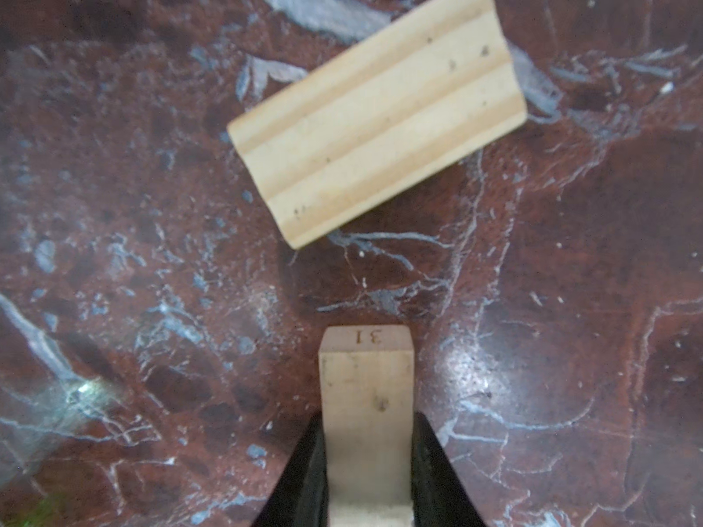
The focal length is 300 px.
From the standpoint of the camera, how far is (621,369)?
0.089m

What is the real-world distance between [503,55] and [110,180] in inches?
4.01

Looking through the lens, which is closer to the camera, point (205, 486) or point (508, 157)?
point (508, 157)

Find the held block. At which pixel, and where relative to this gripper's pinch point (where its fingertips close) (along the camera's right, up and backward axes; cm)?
(367,388), offset (-0.2, 1.9, 1.5)

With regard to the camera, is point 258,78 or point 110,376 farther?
point 110,376

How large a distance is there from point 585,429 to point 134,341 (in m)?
0.149

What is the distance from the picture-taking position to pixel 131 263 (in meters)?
0.090

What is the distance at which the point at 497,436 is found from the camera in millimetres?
97

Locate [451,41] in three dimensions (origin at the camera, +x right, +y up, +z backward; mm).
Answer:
(21, 43, -60)

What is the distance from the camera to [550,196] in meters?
0.078

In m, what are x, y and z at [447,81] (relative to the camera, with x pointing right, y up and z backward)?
(0.021, 0.036, -0.061)

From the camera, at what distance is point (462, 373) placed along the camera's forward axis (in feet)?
0.303

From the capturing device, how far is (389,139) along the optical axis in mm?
65

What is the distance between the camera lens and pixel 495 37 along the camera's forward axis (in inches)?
2.32

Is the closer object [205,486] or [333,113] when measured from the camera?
[333,113]

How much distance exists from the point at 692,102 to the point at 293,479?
13.3 centimetres

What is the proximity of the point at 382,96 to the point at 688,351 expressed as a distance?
120mm

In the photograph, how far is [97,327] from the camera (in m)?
0.096
